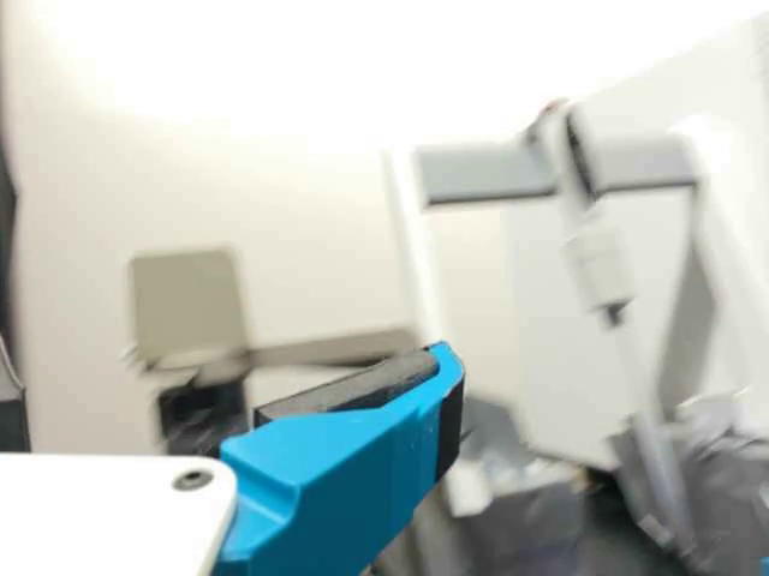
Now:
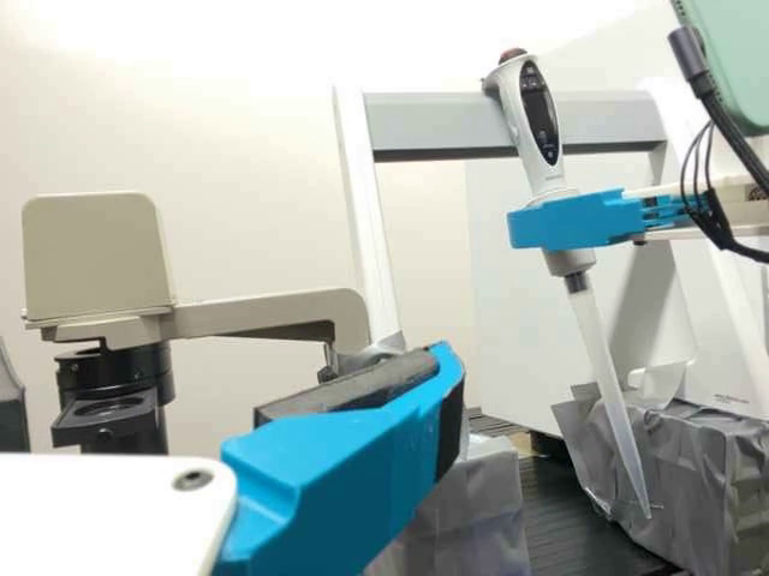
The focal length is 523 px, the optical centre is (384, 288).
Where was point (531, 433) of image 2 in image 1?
[582, 468]
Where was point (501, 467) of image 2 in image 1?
[557, 496]
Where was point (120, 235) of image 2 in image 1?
[207, 286]
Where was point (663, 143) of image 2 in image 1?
[696, 183]
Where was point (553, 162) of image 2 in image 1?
[592, 202]
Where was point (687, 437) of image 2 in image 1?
[741, 468]
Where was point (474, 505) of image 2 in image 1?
[530, 534]
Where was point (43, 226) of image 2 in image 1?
[144, 280]
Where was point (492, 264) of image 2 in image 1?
[534, 299]
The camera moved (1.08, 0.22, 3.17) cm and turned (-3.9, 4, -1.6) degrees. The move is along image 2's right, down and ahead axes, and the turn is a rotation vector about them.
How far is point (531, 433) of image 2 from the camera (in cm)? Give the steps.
In image 1: (582, 468)
Lens distortion: small
Corrected for the turn = (582, 468) rotated by (3.9, -4, 1.6) degrees = (533, 430)
Disparity in y = 430 - 433 = -3 px, too small to triangulate
Depth by eye ≈ 70.3 cm
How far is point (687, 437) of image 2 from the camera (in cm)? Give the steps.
In image 1: (741, 468)
Lens distortion: small
Corrected for the turn = (741, 468) rotated by (3.9, -4, 1.6) degrees = (679, 431)
Disparity in x = 679 - 687 = -8 px, too small to triangulate
Depth by eye ≈ 39.5 cm
